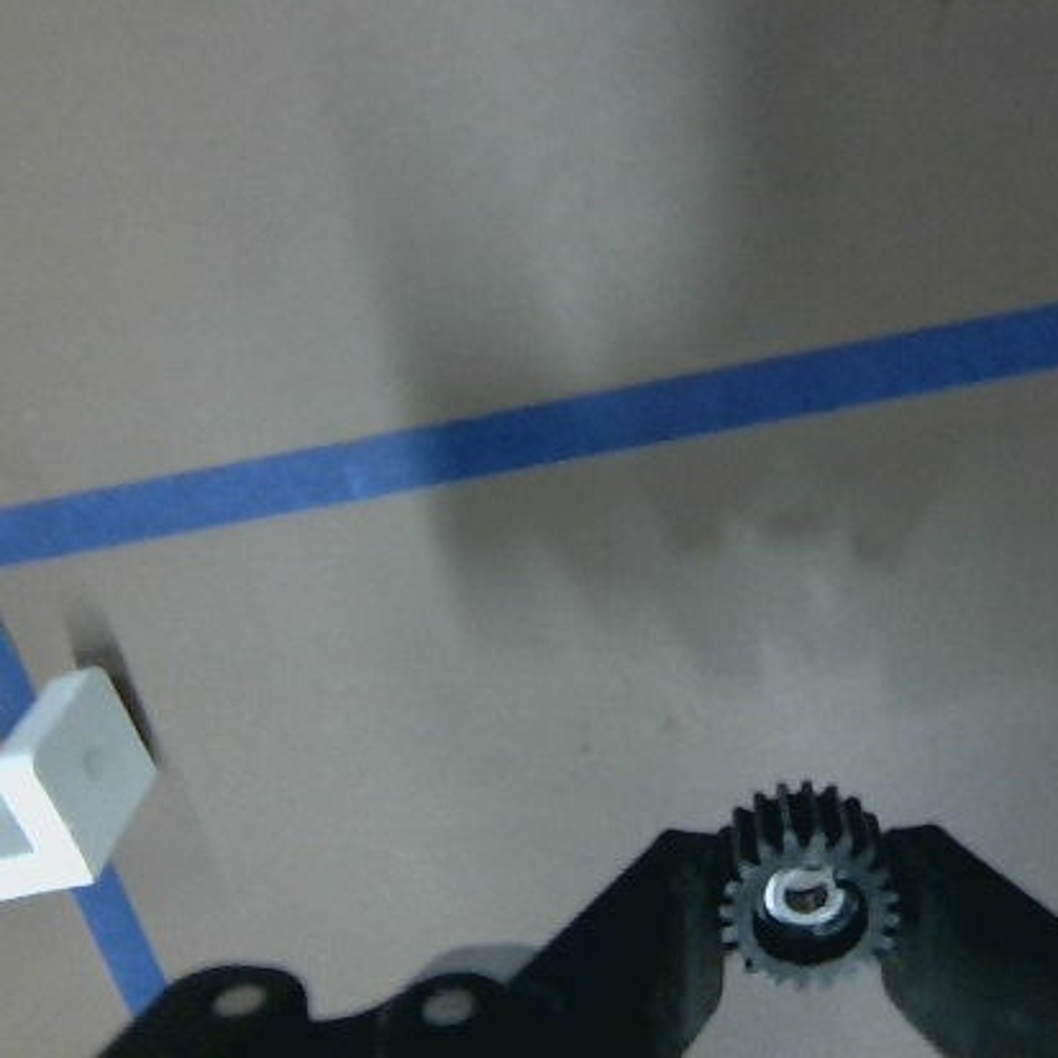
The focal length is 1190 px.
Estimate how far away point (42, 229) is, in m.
0.17
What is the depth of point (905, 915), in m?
0.13
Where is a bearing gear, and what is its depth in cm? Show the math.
Pixel: (808, 910)
Endpoints: (728, 882), (887, 882)
Apparent size = 887 − 728 = 159 px
Actual size ≈ 1.8 cm
Depth = focal length × actual size ÷ apparent size = 1190 × 1.8 ÷ 159 = 13.5 cm
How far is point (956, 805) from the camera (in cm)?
19.9
